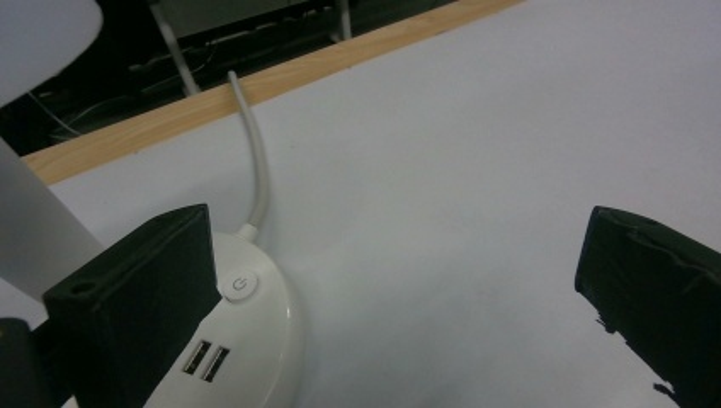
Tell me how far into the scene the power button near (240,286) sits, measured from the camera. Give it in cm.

about 16.2 cm

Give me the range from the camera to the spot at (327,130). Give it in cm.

about 29.1 cm

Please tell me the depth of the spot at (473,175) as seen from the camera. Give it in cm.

about 24.3 cm

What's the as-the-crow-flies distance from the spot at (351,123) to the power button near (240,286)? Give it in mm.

about 173 mm

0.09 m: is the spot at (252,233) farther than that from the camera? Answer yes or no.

yes

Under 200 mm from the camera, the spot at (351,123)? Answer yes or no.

no

